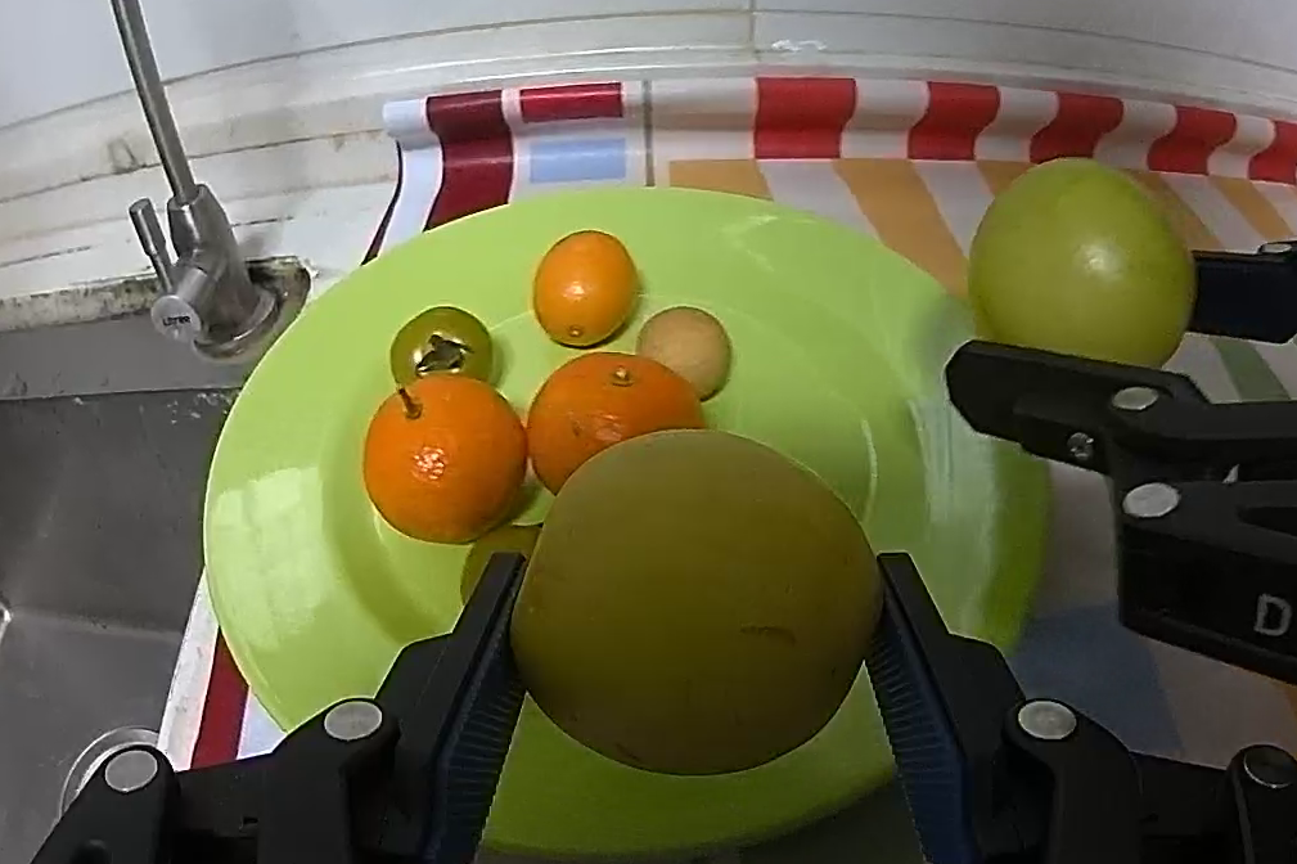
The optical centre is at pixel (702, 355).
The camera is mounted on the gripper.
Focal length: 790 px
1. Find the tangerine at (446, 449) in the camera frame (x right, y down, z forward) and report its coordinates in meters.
(-0.055, 0.017, 0.167)
